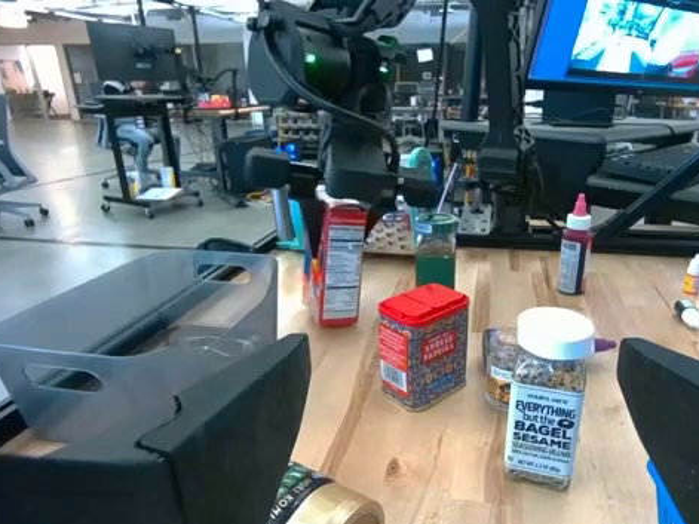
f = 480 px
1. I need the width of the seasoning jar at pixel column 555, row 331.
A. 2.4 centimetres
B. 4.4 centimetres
B
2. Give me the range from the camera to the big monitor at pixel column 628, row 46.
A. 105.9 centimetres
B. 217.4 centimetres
A
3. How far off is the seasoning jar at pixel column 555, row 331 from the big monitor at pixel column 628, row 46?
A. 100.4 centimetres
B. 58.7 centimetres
A
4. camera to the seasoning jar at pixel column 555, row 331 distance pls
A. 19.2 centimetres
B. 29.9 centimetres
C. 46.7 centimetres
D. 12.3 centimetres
B
